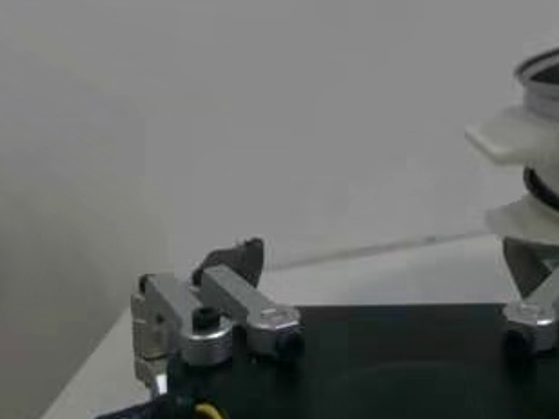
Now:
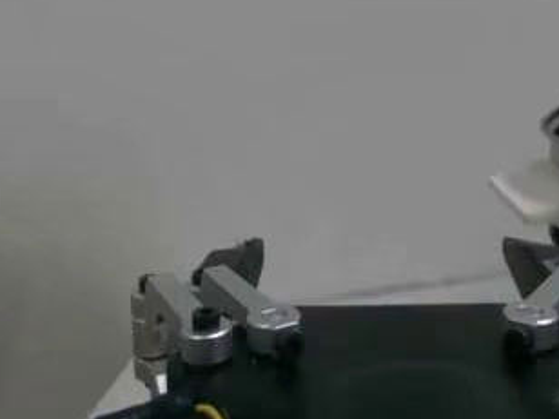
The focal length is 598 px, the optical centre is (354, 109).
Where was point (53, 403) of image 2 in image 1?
[38, 372]
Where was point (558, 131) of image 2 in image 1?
[532, 78]
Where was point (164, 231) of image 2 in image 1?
[143, 197]
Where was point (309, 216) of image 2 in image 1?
[289, 179]
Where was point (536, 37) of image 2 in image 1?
out of view
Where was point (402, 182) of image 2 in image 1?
[381, 143]
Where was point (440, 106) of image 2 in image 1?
[418, 65]
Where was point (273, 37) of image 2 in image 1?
out of view
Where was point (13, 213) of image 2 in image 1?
out of view
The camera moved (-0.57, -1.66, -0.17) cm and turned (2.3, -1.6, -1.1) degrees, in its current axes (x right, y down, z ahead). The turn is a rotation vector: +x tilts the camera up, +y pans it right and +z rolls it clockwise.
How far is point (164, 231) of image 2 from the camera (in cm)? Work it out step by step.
Same point in image 1: (143, 197)
Lens distortion: small
With the camera's turn undone = (143, 197) rotated by (-2.3, 1.6, 1.1) degrees = (158, 217)
Disparity in y = 217 - 231 = -14 px
Pixels from centre = 217 - 109 = 108 px
Depth = (focal length * move down - pixels from centre * move ahead) / disparity = (598 * (-1.66) - 108 * (-0.17)) / (-14) = (-992.68 - (-18.36)) / (-14) = -974.32 / (-14) = 69.6 cm
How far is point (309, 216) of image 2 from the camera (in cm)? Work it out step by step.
Same point in image 1: (289, 179)
Lens distortion: small
With the camera's turn undone = (289, 179) rotated by (-2.3, 1.6, 1.1) degrees = (304, 202)
Disparity in y = 202 - 216 = -14 px
Pixels from centre = 202 - 109 = 93 px
Depth = (focal length * move down - pixels from centre * move ahead) / disparity = (598 * (-1.66) - 93 * (-0.17)) / (-14) = (-992.68 - (-15.81)) / (-14) = -976.87 / (-14) = 69.8 cm
